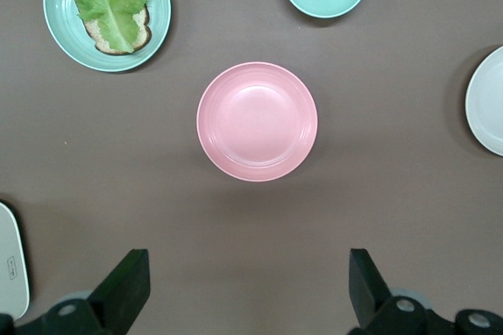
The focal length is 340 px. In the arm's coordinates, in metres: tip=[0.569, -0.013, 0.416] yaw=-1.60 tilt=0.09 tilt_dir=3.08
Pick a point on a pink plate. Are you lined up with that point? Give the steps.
Pink plate: pixel (256, 113)
Spot straight below the gripper: (266, 122)
Offset right in the image ~ -0.016 m
Offset up in the image ~ 0.016 m
Image right, in the arm's axes = (cos(yaw), sin(yaw)) = (cos(-1.60), sin(-1.60)) = (-0.029, -1.000)
Image up, in the arm's axes = (-sin(yaw), cos(yaw)) = (1.000, -0.029)
Move = offset right * image right + offset up * image up = -0.016 * (-0.029, -1.000) + 0.016 * (1.000, -0.029) = (0.016, 0.016) m
Target = tip + move = (0.569, -0.013) + (0.016, 0.016) = (0.585, 0.003) m
Distance to move = sqrt(0.016**2 + 0.016**2) = 0.023 m
Lined up (within 0.02 m)? 0.023 >= 0.02, so no
